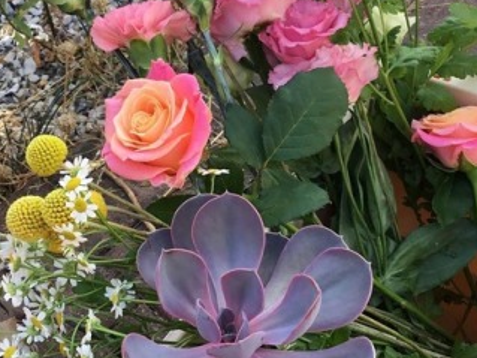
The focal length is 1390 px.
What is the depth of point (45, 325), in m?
0.862
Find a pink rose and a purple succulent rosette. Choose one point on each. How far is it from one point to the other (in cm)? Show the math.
Pink rose: pixel (157, 128), depth ≈ 76.8 cm
Purple succulent rosette: pixel (244, 328), depth ≈ 80.1 cm
Difference in the image plane ≈ 12.3 cm
Depth difference = 80.1 - 76.8 = 3.3 cm
Distance = sqrt(difference in the image plane^2 + depth difference^2) = sqrt(12.3^2 + 3.3^2) = 12.7 cm
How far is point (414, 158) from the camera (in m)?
1.007
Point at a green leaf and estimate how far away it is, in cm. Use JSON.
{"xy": [431, 256], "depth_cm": 97.7}
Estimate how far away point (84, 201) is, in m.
0.816
